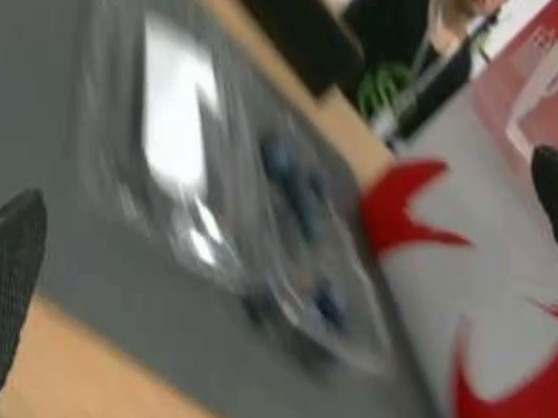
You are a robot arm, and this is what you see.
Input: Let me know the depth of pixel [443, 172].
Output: about 55.9cm
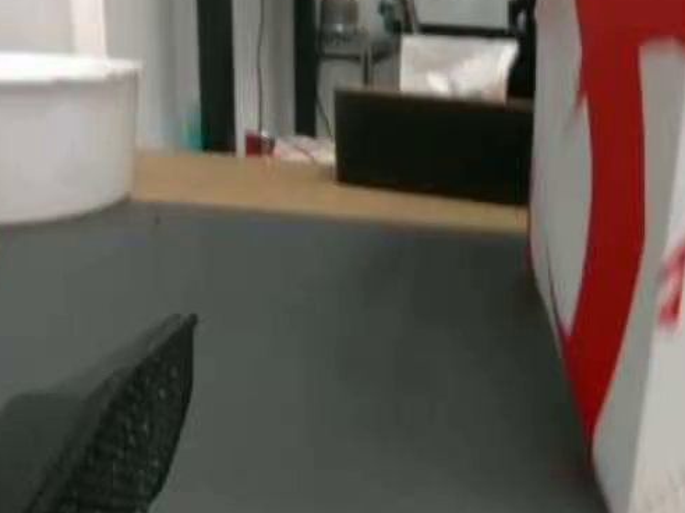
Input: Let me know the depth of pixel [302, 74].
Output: about 149.1cm
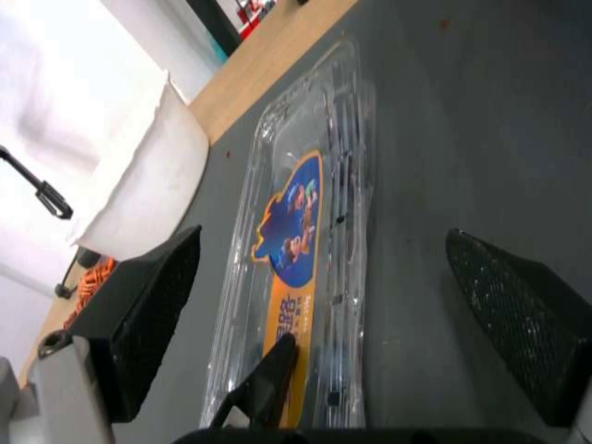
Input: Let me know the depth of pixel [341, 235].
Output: about 19.5cm
